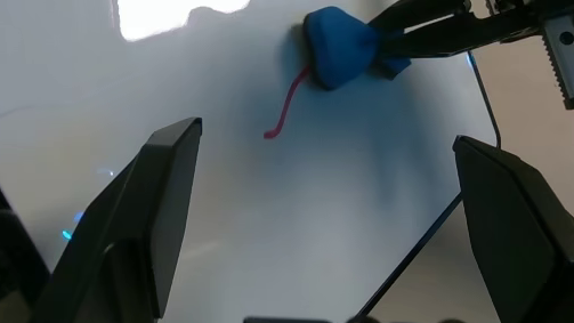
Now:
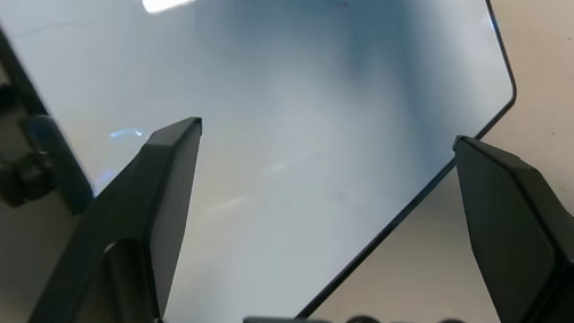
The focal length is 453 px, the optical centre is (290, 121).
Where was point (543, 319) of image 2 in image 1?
on the gripper
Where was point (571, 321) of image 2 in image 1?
on the gripper
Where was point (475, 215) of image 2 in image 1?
on the gripper
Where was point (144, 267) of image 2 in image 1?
on the gripper
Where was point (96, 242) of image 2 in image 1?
on the gripper
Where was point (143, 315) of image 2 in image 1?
on the gripper
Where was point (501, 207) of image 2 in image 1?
on the gripper
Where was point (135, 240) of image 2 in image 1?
on the gripper
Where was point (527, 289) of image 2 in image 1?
on the gripper
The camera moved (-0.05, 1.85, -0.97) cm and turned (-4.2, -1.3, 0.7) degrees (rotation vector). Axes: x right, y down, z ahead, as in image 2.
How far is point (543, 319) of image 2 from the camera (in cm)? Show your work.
In image 1: it moves with the camera, so can't triangulate
Depth by eye ≈ 8.5 cm
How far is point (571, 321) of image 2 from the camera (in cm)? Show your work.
In image 1: it moves with the camera, so can't triangulate
Depth by eye ≈ 8.0 cm
